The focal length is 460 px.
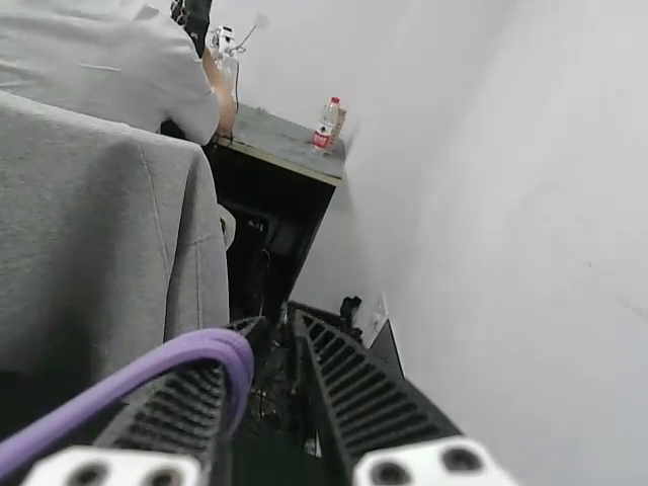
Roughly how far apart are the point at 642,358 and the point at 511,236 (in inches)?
15.70

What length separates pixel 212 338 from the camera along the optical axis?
0.345 ft

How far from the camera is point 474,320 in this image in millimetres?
1015

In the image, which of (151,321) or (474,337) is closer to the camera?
(151,321)

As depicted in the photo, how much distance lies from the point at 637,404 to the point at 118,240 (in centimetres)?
67.1

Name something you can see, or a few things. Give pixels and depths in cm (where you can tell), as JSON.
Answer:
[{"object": "white wall", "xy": [505, 204], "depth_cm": 100.6}, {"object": "desk", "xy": [285, 147]}, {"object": "bottle", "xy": [329, 118], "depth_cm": 192.6}]

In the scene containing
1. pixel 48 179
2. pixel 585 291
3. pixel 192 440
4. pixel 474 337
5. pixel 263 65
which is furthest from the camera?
pixel 263 65

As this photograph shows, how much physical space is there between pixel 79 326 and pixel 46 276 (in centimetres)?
7.4

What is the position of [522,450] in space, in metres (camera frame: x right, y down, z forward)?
(0.342, 0.352, 0.762)

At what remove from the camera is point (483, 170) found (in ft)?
3.735

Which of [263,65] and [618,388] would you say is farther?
[263,65]

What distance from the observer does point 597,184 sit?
2.455 ft

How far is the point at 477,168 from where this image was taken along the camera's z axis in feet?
3.841

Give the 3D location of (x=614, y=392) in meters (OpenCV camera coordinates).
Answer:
(0.401, 0.208, 0.617)

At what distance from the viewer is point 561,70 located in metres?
0.922

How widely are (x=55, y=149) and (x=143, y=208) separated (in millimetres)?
108

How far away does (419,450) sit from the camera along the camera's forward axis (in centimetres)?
7.6

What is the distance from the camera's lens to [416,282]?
4.507ft
